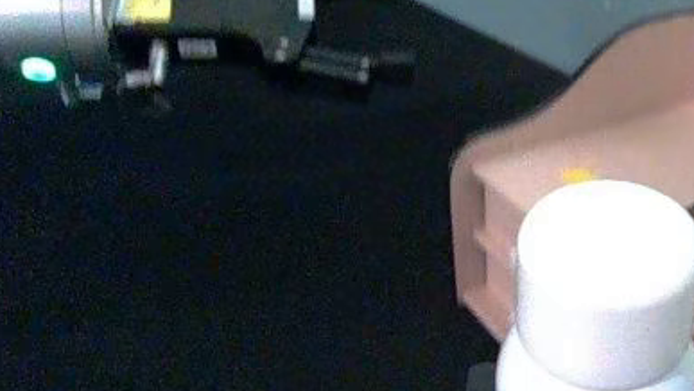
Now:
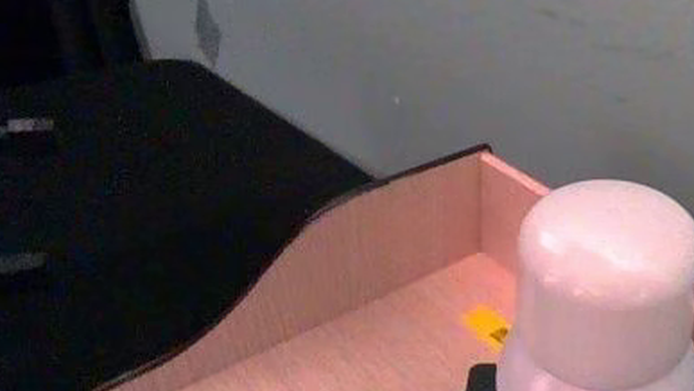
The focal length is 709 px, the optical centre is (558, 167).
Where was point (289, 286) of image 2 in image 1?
[599, 85]
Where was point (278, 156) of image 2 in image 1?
[489, 59]
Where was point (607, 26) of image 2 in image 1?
out of view
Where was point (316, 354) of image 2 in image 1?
[614, 139]
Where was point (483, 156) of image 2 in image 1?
out of view
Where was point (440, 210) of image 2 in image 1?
out of view
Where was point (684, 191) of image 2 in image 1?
out of view
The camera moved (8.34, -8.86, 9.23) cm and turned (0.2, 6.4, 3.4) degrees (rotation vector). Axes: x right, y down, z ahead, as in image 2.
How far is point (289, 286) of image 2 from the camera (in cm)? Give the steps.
Same point in image 1: (599, 85)
Lens distortion: small
Without the rotation = (599, 85) rotated by (-0.2, -6.4, -3.4) degrees = (515, 88)
Shift in x = 515 - 289 = 226 px
Pixels from centre = 515 - 558 = -43 px
Depth = (focal length * move right - pixels from centre * move ahead) / shift = (709 * 8.34 - (-43) * 9.23) / 226 = (5913.06 - (-396.89)) / 226 = 6309.95 / 226 = 27.9 cm
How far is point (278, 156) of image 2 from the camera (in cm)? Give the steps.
Same point in image 1: (489, 59)
Lens distortion: small
Without the rotation = (489, 59) rotated by (-0.2, -6.4, -3.4) degrees = (402, 66)
Shift in x = 402 - 278 = 124 px
Pixels from centre = 402 - 558 = -156 px
Depth = (focal length * move right - pixels from centre * move ahead) / shift = (709 * 8.34 - (-156) * 9.23) / 124 = (5913.06 - (-1439.88)) / 124 = 7352.94 / 124 = 59.3 cm
